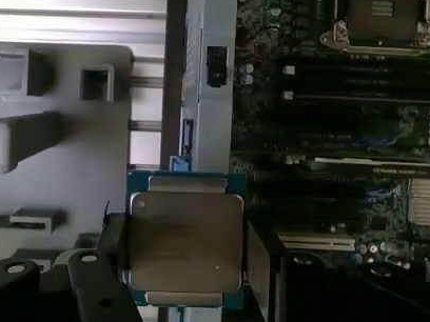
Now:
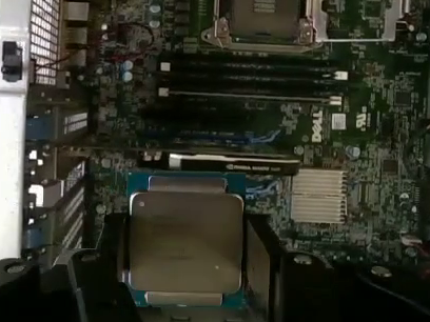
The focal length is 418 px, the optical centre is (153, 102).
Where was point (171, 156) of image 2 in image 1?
[316, 160]
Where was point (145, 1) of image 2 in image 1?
[263, 4]
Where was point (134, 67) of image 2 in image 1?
[254, 70]
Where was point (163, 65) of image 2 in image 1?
[288, 69]
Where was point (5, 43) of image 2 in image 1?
[211, 48]
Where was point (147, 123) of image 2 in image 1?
[264, 126]
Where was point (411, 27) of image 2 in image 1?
out of view
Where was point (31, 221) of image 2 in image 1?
hidden
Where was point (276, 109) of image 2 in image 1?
[394, 112]
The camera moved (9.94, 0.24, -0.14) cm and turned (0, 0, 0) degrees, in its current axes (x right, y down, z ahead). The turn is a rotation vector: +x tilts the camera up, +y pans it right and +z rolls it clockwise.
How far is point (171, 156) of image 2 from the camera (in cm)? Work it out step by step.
Match in image 1: (316, 160)
Lens distortion: small
With the camera's turn undone = (316, 160) rotated by (0, 0, 0) degrees = (316, 160)
Shift in x = 316 - 171 = 145 px
Pixels from centre = 316 - 153 = 163 px
Depth = (focal length * move right - pixels from centre * move ahead) / shift = (418 * 9.94 - 163 * (-0.14)) / 145 = (4154.92 - (-22.82)) / 145 = 4177.74 / 145 = 28.8 cm
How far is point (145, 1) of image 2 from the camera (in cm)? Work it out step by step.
Match in image 1: (263, 4)
Lens distortion: small
With the camera's turn undone = (263, 4) rotated by (0, 0, 0) degrees = (263, 4)
Shift in x = 263 - 145 = 118 px
Pixels from centre = 263 - 153 = 110 px
Depth = (focal length * move right - pixels from centre * move ahead) / shift = (418 * 9.94 - 110 * (-0.14)) / 118 = (4154.92 - (-15.4)) / 118 = 4170.32 / 118 = 35.3 cm
